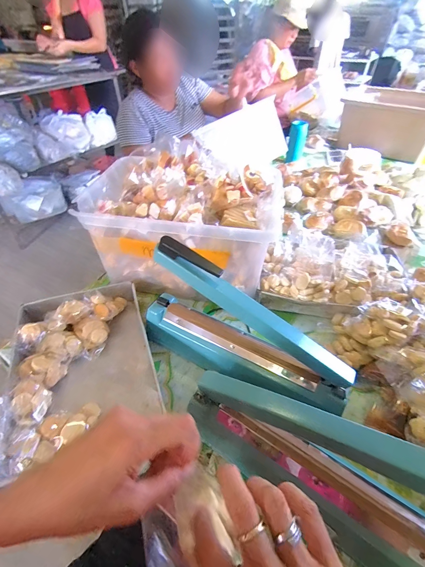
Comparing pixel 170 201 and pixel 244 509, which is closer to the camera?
pixel 244 509

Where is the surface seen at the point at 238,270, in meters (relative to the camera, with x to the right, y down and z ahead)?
(0.057, -0.029, 0.611)

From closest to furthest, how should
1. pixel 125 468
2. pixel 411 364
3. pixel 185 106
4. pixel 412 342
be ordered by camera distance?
pixel 125 468 < pixel 411 364 < pixel 412 342 < pixel 185 106

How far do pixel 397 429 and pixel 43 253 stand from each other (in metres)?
2.264

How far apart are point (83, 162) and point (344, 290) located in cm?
238.0

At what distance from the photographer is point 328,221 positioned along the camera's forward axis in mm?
896

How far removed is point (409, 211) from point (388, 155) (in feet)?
1.860

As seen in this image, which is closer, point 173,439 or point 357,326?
point 173,439

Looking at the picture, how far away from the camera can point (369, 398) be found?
51.2 centimetres

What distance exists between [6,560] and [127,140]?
4.689 feet

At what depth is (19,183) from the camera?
5.863ft

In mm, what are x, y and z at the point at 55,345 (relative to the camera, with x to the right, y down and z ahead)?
(-304, 119, 548)

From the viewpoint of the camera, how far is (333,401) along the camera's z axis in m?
0.443

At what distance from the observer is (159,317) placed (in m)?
0.566

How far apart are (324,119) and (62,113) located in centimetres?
174.5

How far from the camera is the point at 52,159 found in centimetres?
185.5

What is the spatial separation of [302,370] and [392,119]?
4.406ft

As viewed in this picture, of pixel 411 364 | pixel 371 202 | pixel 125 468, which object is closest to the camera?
pixel 125 468

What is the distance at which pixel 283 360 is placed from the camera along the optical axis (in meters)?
0.491

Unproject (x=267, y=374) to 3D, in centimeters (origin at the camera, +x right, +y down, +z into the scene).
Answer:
(9.7, 16.0, 50.0)

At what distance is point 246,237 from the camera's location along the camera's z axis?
51.0 centimetres

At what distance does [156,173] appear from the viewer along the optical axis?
64.1cm

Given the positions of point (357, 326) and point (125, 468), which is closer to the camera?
point (125, 468)
